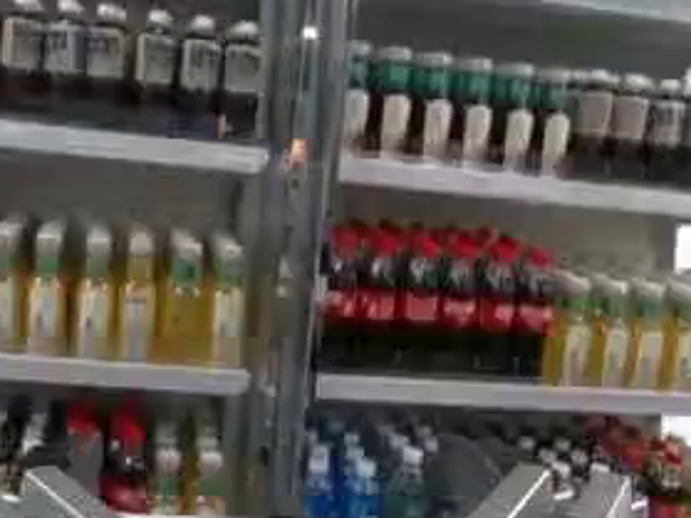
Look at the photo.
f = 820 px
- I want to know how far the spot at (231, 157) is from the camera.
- 1.29m, roughly.
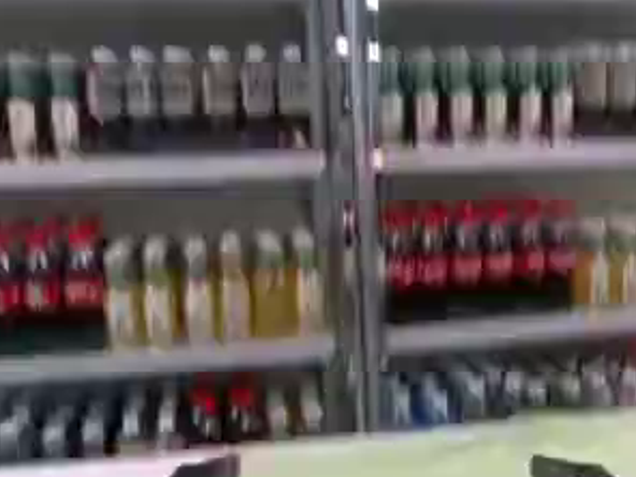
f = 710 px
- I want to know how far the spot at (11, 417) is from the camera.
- 1.41m, roughly.
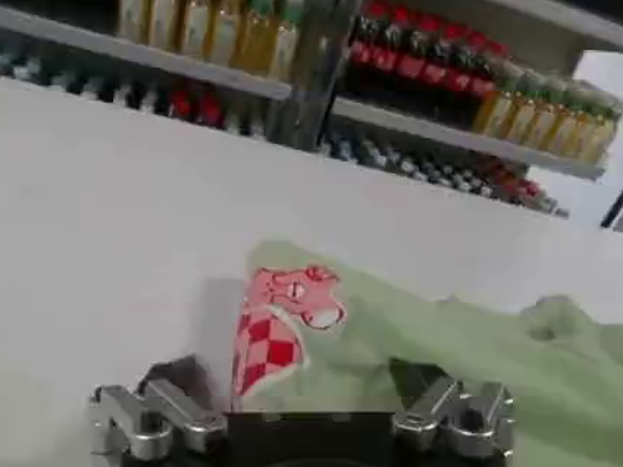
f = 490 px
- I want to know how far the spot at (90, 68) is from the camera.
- 1.30m, roughly.
